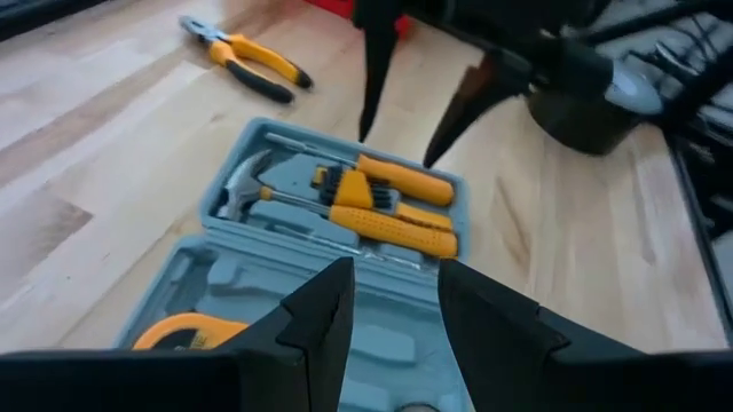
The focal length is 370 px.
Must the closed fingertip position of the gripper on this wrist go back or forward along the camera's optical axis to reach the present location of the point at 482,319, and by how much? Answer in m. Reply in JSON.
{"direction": "back", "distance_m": 0.032}

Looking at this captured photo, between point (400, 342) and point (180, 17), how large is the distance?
16.48 inches

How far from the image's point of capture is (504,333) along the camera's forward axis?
0.225 feet

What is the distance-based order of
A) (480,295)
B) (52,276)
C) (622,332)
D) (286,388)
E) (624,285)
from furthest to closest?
(624,285) → (622,332) → (52,276) → (480,295) → (286,388)

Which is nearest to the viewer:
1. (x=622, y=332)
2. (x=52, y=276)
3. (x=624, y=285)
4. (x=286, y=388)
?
(x=286, y=388)

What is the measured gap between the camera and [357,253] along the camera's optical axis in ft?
0.894

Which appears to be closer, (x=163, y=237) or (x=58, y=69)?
(x=163, y=237)

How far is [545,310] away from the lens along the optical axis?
0.237ft

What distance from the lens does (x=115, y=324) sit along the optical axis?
0.728 feet

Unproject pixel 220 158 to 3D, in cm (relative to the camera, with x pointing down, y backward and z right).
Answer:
(-4.4, -32.0, -12.9)

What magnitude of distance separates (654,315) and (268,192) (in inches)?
14.21

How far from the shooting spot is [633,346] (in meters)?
0.311

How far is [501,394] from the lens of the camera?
70 millimetres

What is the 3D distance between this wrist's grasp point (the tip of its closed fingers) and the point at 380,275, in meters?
0.158

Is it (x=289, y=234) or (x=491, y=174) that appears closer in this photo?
(x=289, y=234)

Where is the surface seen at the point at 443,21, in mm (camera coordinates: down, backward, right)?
(-105, -205, 41)

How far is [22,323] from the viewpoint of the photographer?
210 mm

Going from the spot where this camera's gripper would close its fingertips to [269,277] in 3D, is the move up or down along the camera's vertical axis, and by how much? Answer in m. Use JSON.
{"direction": "down", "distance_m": 0.026}

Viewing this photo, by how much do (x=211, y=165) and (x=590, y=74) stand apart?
281 mm

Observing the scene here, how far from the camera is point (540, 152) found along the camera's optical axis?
45.1cm

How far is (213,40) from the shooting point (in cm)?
39.6

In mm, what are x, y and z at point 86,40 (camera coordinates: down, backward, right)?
(-169, -366, -283)

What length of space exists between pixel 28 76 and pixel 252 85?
187 millimetres

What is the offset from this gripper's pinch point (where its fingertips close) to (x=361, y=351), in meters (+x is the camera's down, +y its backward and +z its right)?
(0.072, -0.128, -0.015)

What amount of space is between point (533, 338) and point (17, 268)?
0.971ft

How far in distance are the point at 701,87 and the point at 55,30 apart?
0.803 metres

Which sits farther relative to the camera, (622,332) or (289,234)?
(622,332)
